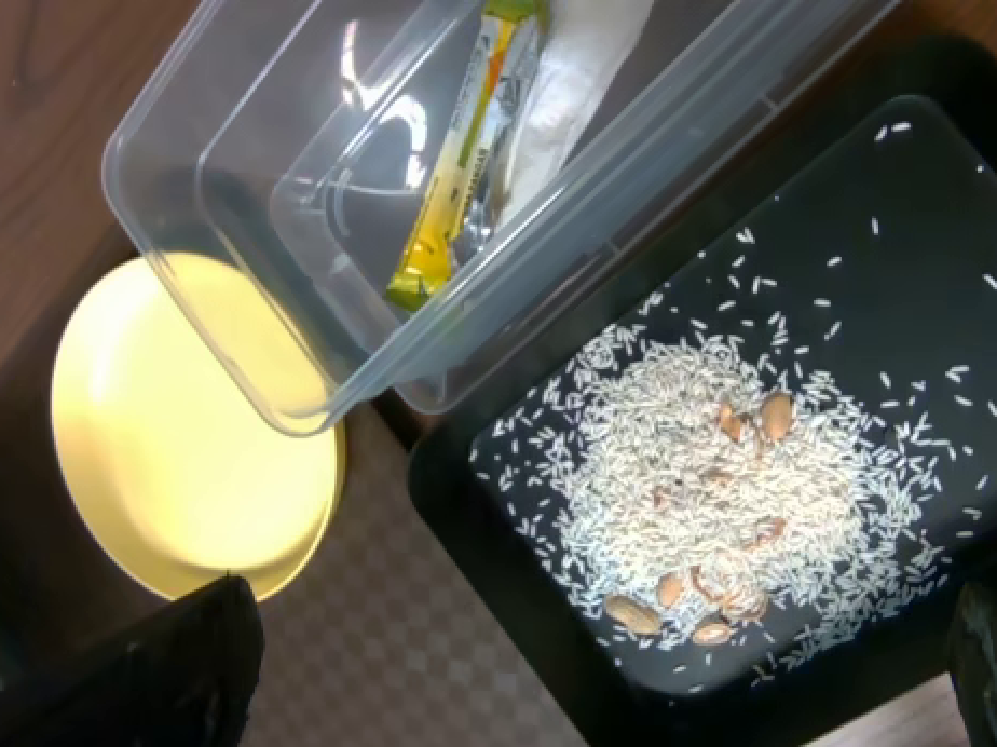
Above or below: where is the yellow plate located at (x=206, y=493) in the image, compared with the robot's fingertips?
above
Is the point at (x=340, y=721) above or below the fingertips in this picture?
below
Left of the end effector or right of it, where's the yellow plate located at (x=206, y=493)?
left
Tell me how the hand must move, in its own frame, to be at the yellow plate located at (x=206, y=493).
left: 21.5 centimeters; down: 14.0 centimeters; forward: 24.8 centimeters
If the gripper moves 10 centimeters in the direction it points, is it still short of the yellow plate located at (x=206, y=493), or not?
yes
